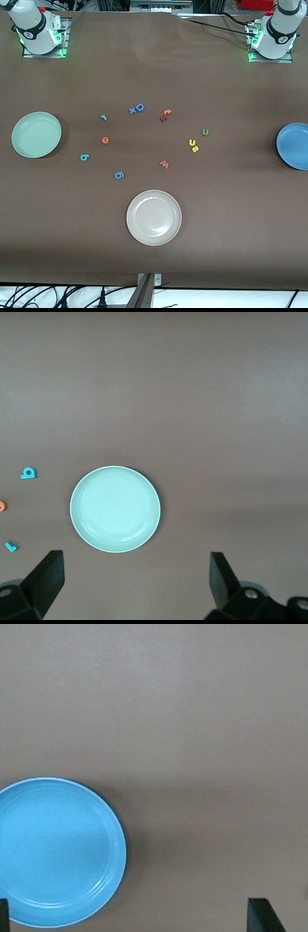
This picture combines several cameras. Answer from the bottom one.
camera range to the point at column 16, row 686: 503mm.
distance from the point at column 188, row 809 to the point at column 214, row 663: 196mm.
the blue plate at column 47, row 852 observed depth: 539mm.
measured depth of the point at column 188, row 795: 544mm.
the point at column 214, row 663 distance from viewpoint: 517mm.
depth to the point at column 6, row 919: 153mm.
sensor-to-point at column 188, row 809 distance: 547mm.
